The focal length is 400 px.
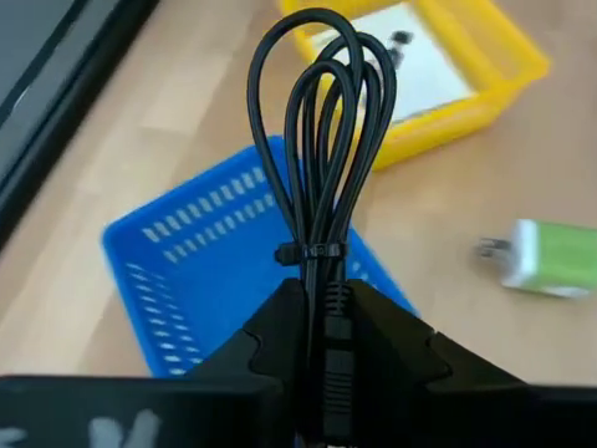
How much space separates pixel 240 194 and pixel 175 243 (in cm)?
4.9

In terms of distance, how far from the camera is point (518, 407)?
0.122 ft

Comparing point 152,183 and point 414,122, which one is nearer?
point 414,122

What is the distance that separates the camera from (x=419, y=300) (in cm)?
23.3

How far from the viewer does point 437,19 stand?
293mm

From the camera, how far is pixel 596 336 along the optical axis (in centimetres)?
21.8

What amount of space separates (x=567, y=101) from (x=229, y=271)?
0.255m

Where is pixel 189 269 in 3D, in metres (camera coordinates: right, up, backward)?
(-0.068, -0.028, -0.249)

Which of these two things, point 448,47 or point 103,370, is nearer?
point 103,370

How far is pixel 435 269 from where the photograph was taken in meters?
0.241

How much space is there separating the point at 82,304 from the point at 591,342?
0.294 meters

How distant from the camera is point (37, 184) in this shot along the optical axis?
29.0cm

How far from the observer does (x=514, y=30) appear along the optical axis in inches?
9.39

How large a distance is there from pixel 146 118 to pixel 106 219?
89mm

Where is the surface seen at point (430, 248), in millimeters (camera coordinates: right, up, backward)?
(79, -15, -246)

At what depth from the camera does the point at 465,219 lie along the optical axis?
0.252m
